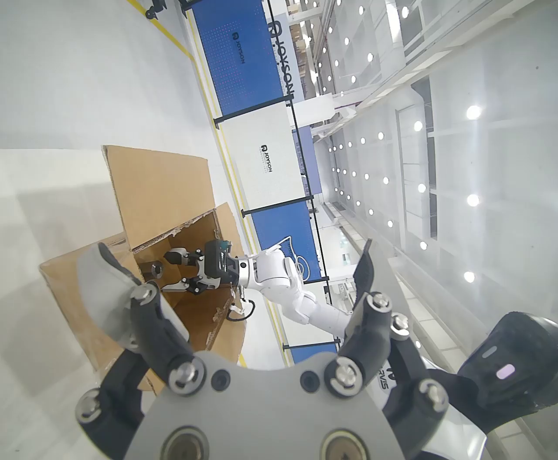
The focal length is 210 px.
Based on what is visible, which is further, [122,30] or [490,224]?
[490,224]

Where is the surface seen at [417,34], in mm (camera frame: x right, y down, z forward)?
(3167, -4184, 3937)

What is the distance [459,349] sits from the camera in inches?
171.97

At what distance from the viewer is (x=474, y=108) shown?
359.2 cm

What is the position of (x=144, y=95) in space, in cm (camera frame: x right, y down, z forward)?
(-93.7, -106.4, 153.6)

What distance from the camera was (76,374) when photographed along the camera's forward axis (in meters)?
0.28

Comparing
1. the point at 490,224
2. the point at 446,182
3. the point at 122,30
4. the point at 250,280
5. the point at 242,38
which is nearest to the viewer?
the point at 250,280

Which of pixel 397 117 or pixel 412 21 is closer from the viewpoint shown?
pixel 412 21

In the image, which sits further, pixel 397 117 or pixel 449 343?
pixel 397 117

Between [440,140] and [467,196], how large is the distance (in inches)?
53.78

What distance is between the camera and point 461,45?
353.0cm

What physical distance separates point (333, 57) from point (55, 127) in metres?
8.26

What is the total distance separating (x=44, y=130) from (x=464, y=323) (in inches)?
275.74

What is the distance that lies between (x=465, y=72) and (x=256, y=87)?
4.18m

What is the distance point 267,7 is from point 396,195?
548.7 centimetres

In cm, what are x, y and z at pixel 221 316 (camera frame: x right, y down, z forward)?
(-10.2, 18.4, 46.5)

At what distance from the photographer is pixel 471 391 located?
0.40 metres

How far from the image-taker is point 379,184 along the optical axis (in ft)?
21.77

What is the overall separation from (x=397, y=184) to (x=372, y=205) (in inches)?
56.34

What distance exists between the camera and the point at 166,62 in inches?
77.28

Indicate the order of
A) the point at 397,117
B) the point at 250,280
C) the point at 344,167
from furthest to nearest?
the point at 344,167 > the point at 397,117 > the point at 250,280

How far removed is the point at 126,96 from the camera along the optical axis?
134.7 cm

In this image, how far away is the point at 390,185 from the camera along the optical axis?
6.17m
